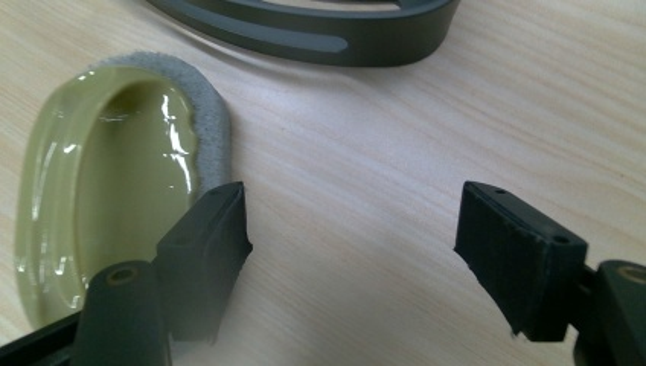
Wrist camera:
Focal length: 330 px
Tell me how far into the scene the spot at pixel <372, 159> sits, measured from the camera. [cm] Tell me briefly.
Looks like 15.7 centimetres.

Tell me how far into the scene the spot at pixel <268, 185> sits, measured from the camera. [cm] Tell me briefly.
Looks like 16.0 centimetres.

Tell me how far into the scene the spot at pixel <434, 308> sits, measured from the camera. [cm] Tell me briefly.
Looks like 14.7 centimetres.

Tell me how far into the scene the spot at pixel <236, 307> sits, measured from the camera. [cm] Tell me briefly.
Looks like 15.3 centimetres.

